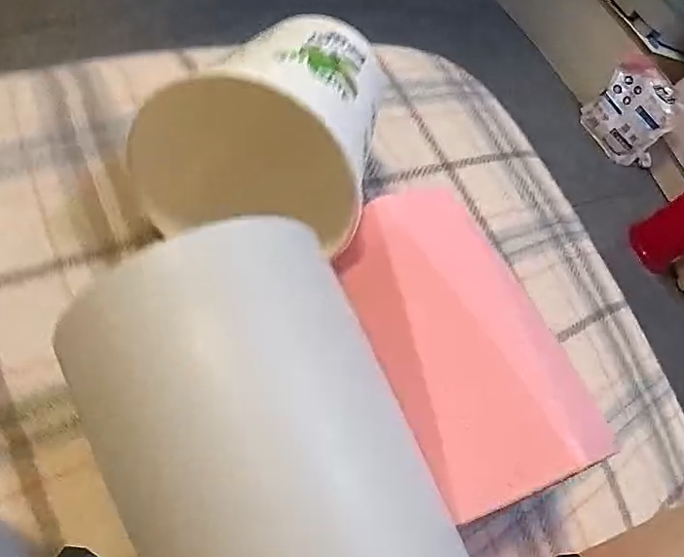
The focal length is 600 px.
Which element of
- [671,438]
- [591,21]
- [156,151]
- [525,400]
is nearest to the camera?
[525,400]

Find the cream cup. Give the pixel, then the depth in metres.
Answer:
(268, 479), 0.100 metres

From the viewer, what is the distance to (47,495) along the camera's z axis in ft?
0.456

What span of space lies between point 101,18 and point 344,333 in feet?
3.497

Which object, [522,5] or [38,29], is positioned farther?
[522,5]

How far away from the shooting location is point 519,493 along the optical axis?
0.422 feet

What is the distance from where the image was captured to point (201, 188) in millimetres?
178

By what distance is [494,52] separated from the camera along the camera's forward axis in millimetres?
1483

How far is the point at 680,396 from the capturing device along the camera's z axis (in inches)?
44.90

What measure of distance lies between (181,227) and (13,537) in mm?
108

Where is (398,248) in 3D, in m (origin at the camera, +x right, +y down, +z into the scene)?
(0.015, -0.008, 0.165)

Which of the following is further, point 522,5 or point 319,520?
point 522,5

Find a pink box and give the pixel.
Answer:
[473, 372]

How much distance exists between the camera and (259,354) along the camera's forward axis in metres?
0.108

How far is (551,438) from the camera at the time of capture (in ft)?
0.456

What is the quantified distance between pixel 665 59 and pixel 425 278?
1641mm

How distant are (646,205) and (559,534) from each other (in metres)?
1.478

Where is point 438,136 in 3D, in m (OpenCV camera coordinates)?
(0.046, -0.069, 0.283)

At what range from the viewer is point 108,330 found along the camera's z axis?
0.110 metres
